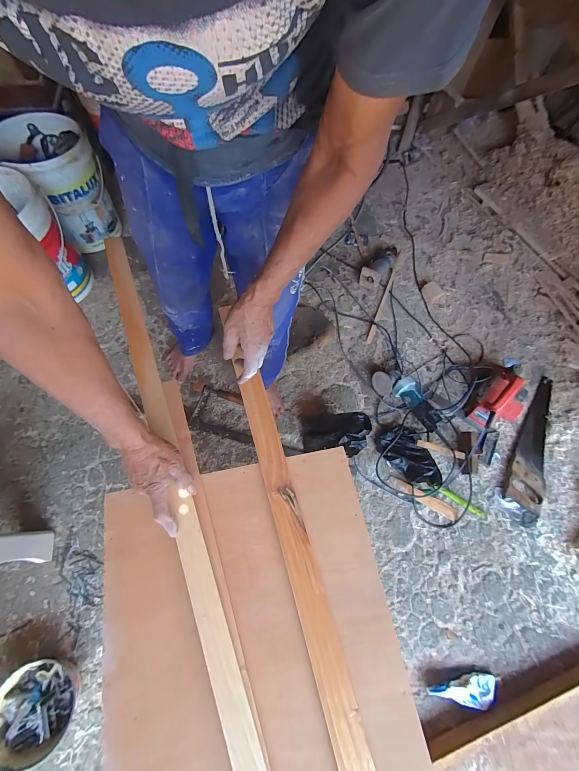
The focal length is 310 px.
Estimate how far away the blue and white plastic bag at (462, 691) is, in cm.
80.8
